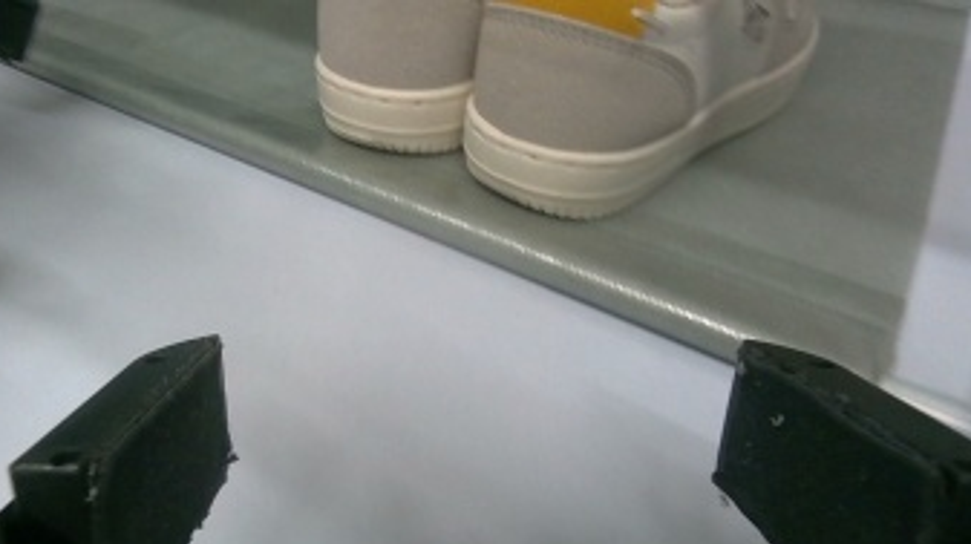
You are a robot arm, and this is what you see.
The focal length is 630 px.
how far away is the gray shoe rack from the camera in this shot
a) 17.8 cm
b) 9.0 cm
a) 17.8 cm
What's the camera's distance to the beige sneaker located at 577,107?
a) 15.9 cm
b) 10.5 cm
a) 15.9 cm
